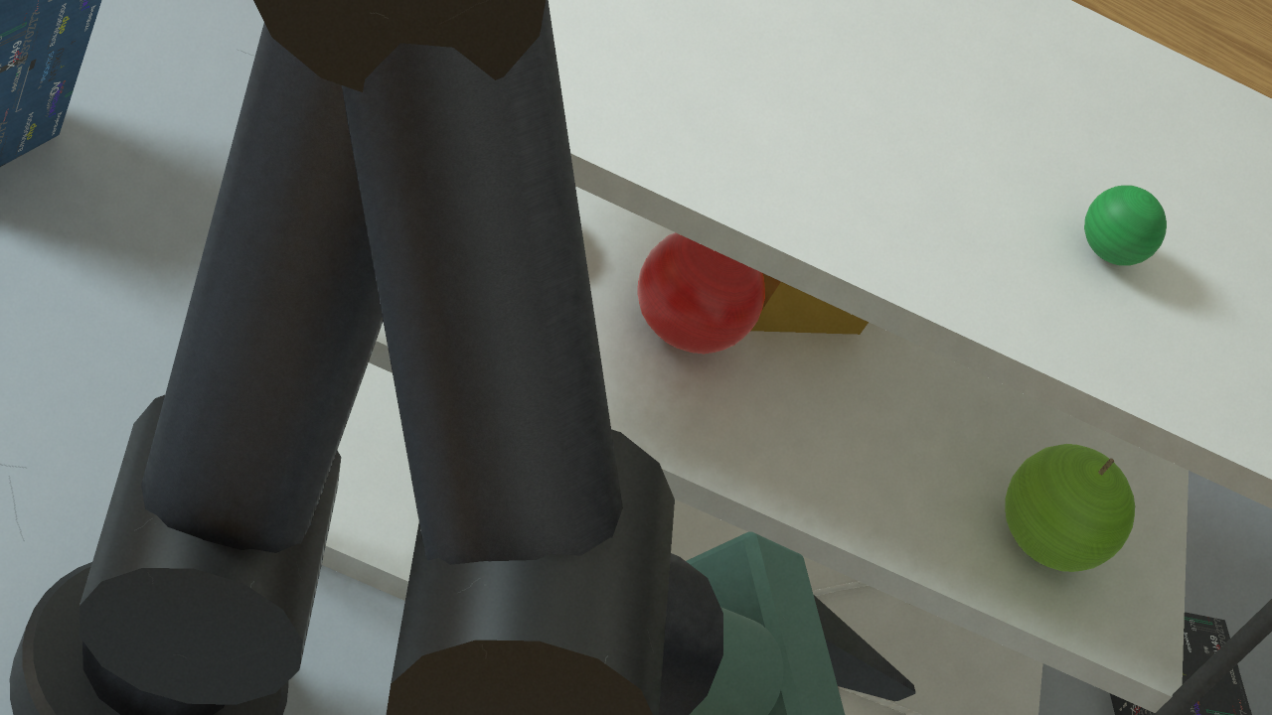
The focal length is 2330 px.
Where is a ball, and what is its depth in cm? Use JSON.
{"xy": [1125, 224], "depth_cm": 102.6}
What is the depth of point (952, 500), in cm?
113.1
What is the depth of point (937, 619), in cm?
128.5
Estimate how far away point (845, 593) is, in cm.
126.9
